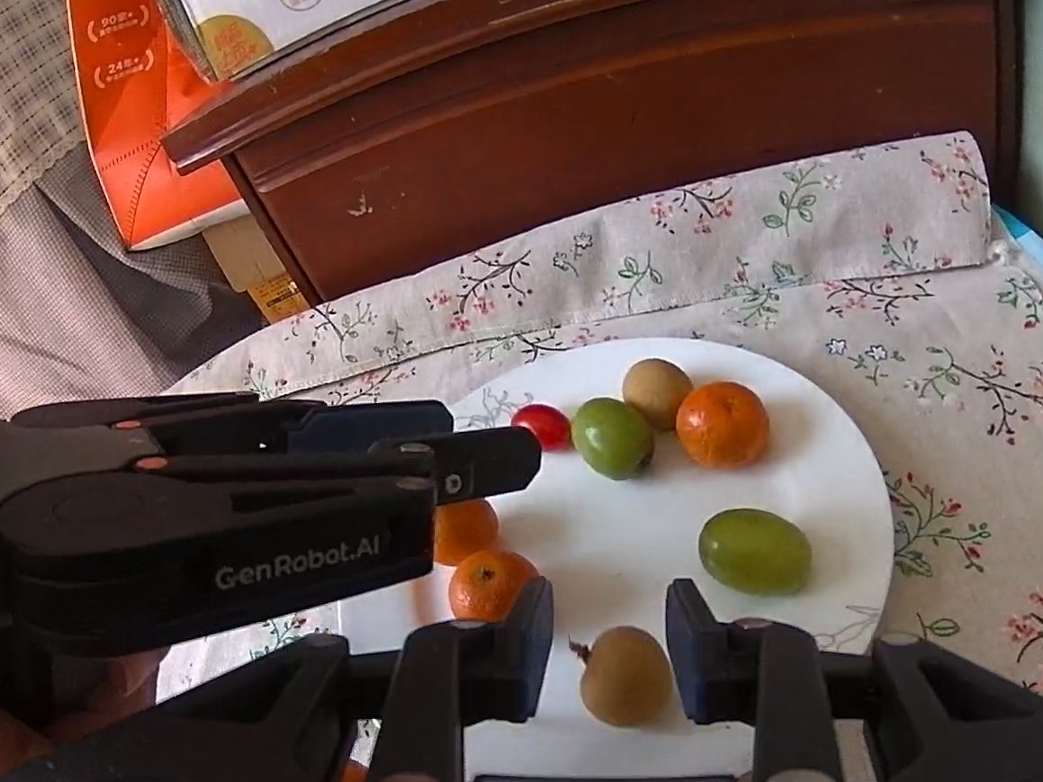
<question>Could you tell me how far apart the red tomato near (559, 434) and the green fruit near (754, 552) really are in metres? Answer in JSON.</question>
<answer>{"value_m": 0.105}</answer>
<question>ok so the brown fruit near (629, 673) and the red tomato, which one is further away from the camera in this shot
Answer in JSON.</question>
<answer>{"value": "red tomato"}</answer>
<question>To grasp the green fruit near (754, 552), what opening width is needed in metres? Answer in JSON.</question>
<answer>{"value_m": 0.036}</answer>
